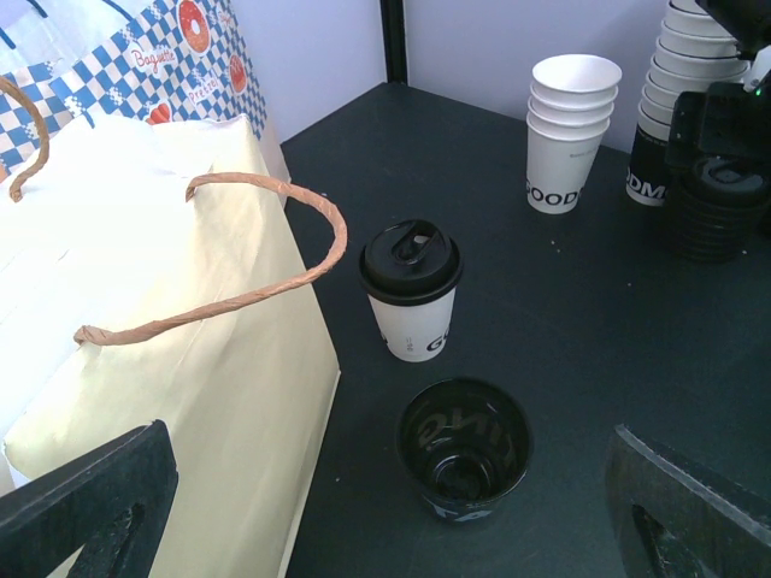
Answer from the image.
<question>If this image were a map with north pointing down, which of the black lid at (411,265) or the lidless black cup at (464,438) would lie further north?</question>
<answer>The lidless black cup</answer>
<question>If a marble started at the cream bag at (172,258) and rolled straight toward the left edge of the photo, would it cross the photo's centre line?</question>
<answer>No</answer>
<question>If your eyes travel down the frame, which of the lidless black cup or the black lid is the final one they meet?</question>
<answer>The lidless black cup</answer>
